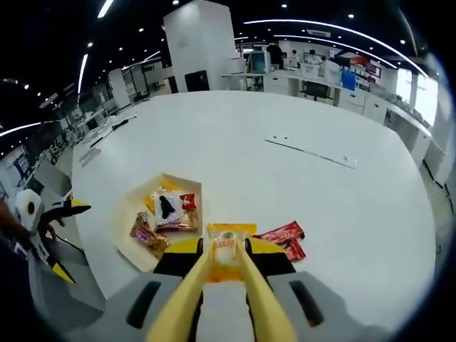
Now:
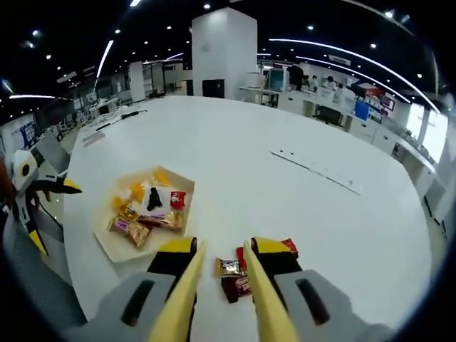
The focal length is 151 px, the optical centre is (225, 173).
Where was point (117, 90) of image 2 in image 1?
[101, 101]
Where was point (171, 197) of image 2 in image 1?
[182, 201]
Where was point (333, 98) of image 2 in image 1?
[317, 72]
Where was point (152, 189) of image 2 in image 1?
[161, 197]
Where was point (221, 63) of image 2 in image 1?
[200, 55]
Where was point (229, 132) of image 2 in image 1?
[221, 125]
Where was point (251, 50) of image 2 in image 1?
[227, 37]
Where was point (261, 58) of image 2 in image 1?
[239, 42]
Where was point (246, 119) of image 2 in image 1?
[236, 109]
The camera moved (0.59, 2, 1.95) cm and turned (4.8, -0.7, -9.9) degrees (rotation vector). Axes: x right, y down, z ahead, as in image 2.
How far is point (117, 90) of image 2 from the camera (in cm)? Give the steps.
Match in image 1: (101, 101)
Lens distortion: too large to triangulate
Depth ≈ 416.8 cm
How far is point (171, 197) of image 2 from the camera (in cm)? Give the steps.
Match in image 1: (182, 201)
Lens distortion: small
Corrected for the turn = (182, 201) rotated by (-4.8, 0.7, 9.9) degrees = (178, 206)
Parallax in y = 206 - 197 = 9 px, too small to triangulate
Depth ≈ 25.9 cm
